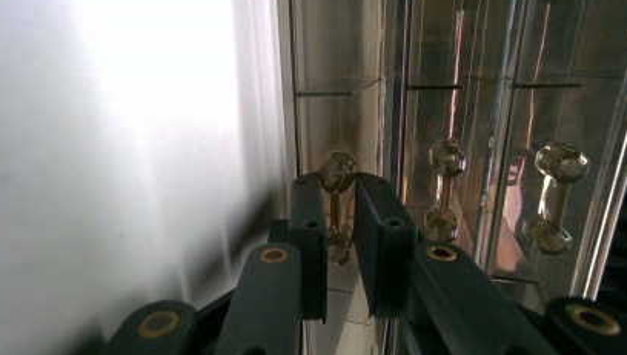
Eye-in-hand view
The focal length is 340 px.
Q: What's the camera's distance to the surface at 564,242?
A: 96 mm.
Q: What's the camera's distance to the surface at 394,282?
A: 76 mm.
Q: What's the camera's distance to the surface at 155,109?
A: 60 mm.
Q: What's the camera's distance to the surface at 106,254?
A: 53 mm.
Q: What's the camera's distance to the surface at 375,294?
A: 78 mm.
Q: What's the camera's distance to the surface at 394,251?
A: 74 mm.
